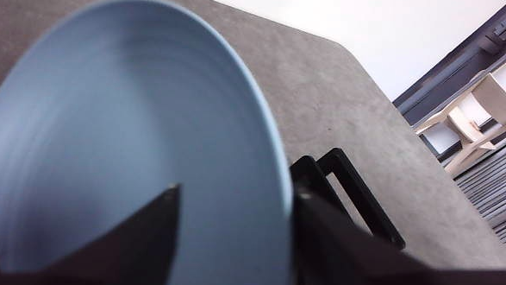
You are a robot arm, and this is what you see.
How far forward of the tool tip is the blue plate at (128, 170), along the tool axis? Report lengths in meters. ~0.064 meters
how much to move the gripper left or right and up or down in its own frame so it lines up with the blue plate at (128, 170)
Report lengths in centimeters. 5.6 centimeters left, 2.4 centimeters down
